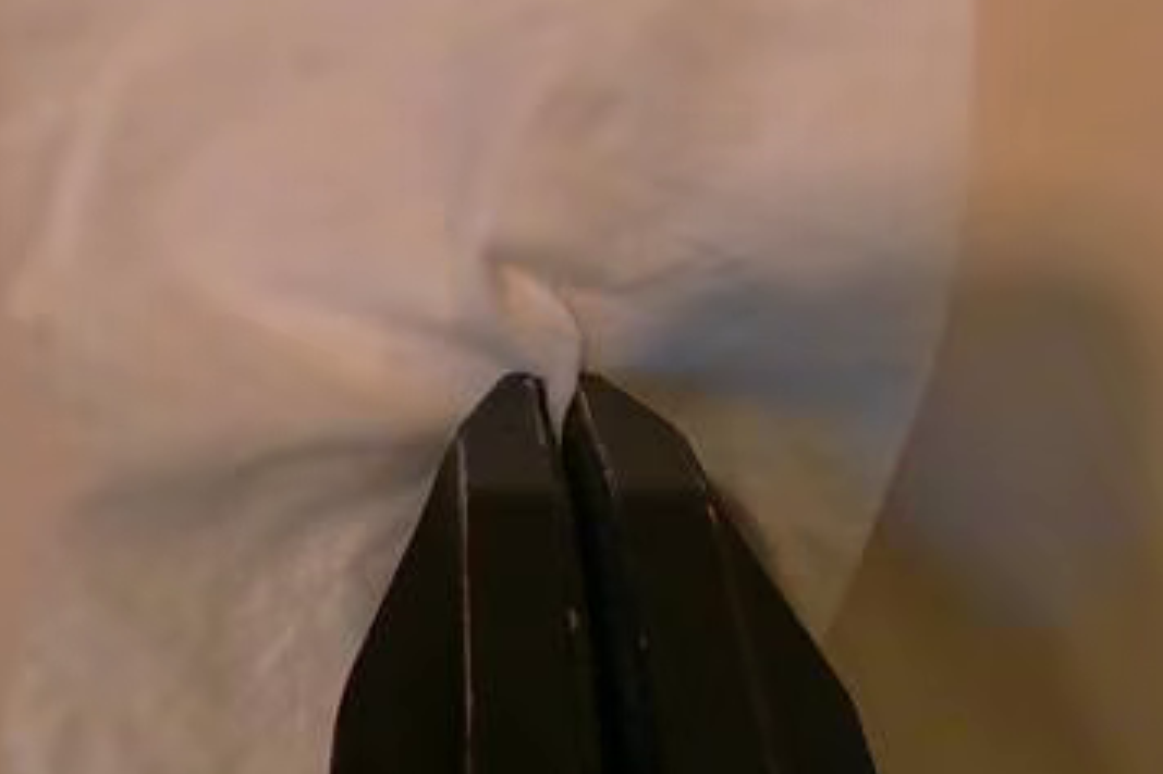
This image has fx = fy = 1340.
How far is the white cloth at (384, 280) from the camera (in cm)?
10.7
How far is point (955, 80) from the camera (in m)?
0.107
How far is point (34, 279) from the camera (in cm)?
10.9
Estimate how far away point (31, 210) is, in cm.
11.0
